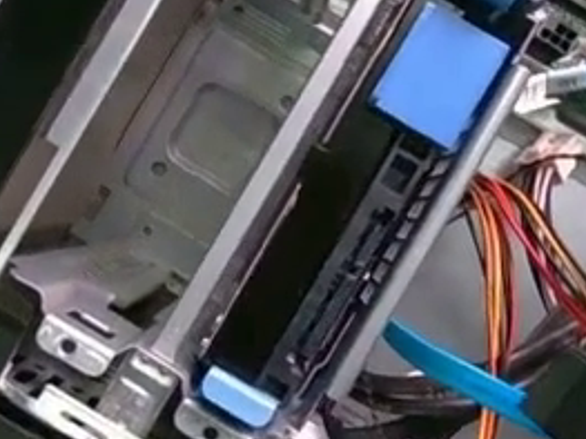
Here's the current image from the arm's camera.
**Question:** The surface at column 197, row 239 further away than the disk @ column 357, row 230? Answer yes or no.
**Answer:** yes

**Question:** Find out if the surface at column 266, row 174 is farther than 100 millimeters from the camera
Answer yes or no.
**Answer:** yes

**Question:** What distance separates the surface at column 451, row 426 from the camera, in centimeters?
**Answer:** 27.8

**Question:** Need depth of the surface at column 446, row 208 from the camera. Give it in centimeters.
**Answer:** 20.2

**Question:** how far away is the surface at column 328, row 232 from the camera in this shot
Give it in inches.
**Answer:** 7.7

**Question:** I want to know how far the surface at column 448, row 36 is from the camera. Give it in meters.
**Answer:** 0.191

